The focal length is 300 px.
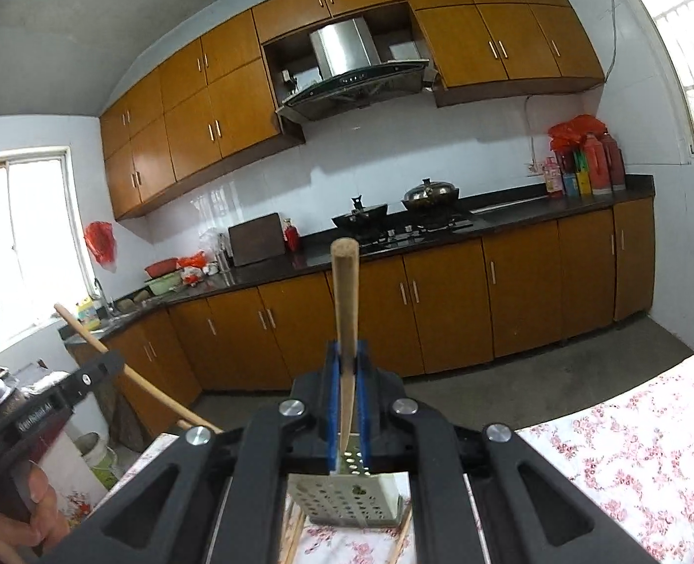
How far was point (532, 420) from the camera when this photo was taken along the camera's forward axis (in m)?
1.01

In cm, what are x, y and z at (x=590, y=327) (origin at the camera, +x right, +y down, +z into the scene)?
(132.7, 25.5, 124.3)

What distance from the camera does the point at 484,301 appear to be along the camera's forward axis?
4.369 feet

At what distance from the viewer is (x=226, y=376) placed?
1.77 metres

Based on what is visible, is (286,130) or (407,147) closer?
(286,130)

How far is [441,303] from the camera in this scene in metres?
1.37

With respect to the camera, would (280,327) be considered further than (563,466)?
Yes

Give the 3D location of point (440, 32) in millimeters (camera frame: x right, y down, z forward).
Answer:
(494, -1305, 1128)

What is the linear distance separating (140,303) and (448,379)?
7.151ft

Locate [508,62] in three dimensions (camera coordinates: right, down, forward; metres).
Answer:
(0.851, -1.149, 1.105)

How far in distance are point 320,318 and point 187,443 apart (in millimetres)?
1460

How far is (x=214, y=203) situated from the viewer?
6.730ft

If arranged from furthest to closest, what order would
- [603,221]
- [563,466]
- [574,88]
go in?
[574,88], [603,221], [563,466]

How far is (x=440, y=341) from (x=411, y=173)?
1008mm

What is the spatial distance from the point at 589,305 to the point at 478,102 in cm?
136.3

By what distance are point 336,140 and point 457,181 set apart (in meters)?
0.79

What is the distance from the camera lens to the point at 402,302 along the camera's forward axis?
1408mm

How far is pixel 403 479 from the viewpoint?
372 millimetres

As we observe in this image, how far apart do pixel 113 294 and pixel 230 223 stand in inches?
43.19

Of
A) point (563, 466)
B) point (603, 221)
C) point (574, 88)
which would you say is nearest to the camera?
point (563, 466)

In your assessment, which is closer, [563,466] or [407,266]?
[563,466]

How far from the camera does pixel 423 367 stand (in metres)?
1.50

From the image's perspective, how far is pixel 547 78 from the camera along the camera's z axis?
3.544 feet
